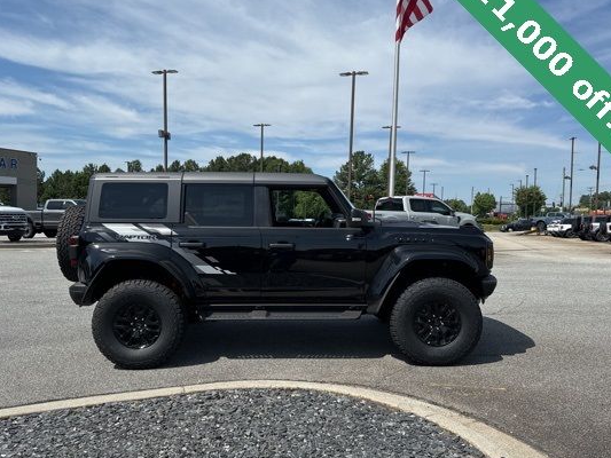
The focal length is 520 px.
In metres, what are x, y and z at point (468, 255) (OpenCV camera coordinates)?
(1.58, 0.26, 5.16)

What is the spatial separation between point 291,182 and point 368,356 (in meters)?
1.94

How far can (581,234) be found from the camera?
30024 millimetres

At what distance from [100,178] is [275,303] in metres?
2.14

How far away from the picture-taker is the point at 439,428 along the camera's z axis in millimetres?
3436

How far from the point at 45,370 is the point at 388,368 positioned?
10.4 feet

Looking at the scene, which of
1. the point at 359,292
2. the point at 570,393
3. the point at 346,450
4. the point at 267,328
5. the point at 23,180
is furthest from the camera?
the point at 23,180

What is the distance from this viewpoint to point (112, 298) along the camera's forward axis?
4754 millimetres

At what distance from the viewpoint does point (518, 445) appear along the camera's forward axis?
3297 mm

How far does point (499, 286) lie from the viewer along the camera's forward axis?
10135 millimetres

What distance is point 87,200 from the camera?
16.7ft

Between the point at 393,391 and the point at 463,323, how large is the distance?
3.69ft

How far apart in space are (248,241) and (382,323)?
2494 mm

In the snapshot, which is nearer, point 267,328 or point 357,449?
point 357,449

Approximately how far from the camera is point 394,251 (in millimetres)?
5128

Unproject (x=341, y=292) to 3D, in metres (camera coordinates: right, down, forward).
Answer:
(0.35, 0.63, 5.15)

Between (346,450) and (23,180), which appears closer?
(346,450)

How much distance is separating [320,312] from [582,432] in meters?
2.35

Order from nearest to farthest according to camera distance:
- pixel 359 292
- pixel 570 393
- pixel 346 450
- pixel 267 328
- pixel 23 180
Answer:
pixel 346 450 → pixel 570 393 → pixel 359 292 → pixel 267 328 → pixel 23 180

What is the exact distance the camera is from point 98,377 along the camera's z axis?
15.0 ft

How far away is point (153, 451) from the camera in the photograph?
3.05 metres

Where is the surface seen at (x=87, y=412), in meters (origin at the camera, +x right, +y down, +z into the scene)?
(-1.52, 1.28, 3.58)

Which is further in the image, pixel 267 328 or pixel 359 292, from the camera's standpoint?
pixel 267 328
